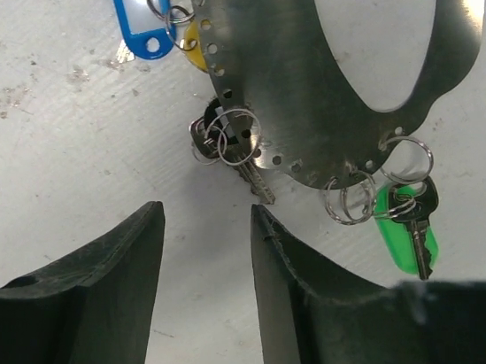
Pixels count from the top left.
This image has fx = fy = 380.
Query: Were the wrist camera rolled upside down about its lens axis, would the green key near (x=397, y=237) show up to the right or left of the blue tag near (x=147, y=24)?
[A] right
[B] left
Result: B
Query: What sign is the blue tag near (x=147, y=24)'s horizontal offset from centre if rightward counts as positive, negative or positive?
[A] positive
[B] negative
Result: B
Query: Pulling a blind down over this picture from the top, which disappears first: the blue tag near (x=147, y=24) or the green key near (x=397, y=237)?
[A] the blue tag
[B] the green key
Result: A
